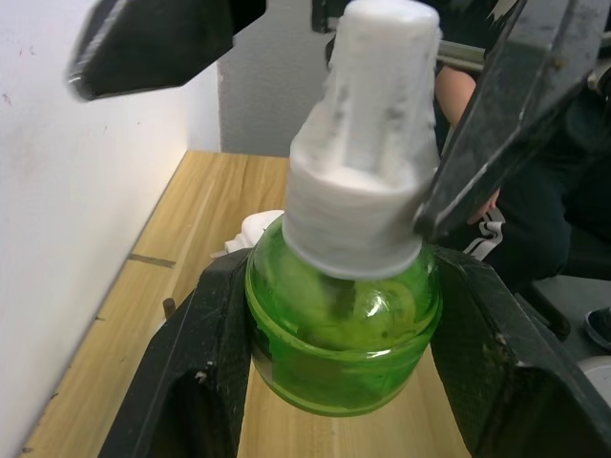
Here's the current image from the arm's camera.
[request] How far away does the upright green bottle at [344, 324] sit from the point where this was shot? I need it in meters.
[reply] 0.064 m.
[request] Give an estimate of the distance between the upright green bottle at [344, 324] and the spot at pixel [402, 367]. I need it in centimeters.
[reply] 1.7 cm.
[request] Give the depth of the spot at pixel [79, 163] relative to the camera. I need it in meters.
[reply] 0.268 m.
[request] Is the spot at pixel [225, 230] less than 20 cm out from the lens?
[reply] Nope.
